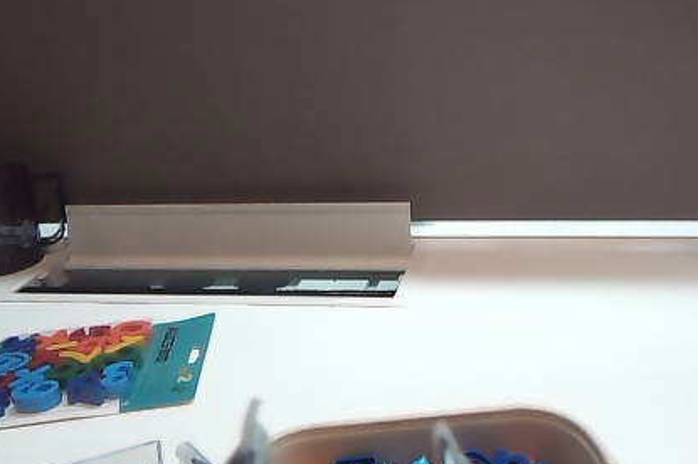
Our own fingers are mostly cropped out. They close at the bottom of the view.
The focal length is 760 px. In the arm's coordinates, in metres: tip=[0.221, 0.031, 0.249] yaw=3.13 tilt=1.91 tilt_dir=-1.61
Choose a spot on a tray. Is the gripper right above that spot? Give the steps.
Tray: at (586, 444)
Where the gripper would land: below the picture
Gap right in the picture ≈ 0.076 m
Gap up in the picture ≈ 0.268 m
Picture right, in the arm's axes = (cos(yaw), sin(yaw)) = (cos(3.13), sin(3.13)) = (-1.000, 0.012)
Picture up, in the arm's axes = (-sin(yaw), cos(yaw)) = (-0.012, -1.000)
Move = gap right × picture right + gap up × picture up = 0.076 × (-1.000, 0.012) + 0.268 × (-0.012, -1.000) = (-0.079, -0.267) m
Target = tip + move = (0.221, 0.031) + (-0.079, -0.267) = (0.142, -0.236) m
Length of the move = √((-0.079)² + (-0.267)²) = 0.278 m
Lined up (within 0.02 m)? 0.278 ≥ 0.02, so no
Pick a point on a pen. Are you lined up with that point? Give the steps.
Pen: at (192, 463)
Where the gripper would land: below the picture
Gap right in the picture ≈ -0.122 m
Gap up in the picture ≈ 0.256 m
Picture right, in the arm's axes = (cos(yaw), sin(yaw)) = (cos(3.13), sin(3.13)) = (-1.000, 0.012)
Picture up, in the arm's axes = (-sin(yaw), cos(yaw)) = (-0.012, -1.000)
Move = gap right × picture right + gap up × picture up = -0.122 × (-1.000, 0.012) + 0.256 × (-0.012, -1.000) = (0.119, -0.257) m
Target = tip + move = (0.221, 0.031) + (0.119, -0.257) = (0.340, -0.226) m
Length of the move = √(0.119² + (-0.257)²) = 0.283 m
Lined up (within 0.02 m)? 0.283 ≥ 0.02, so no
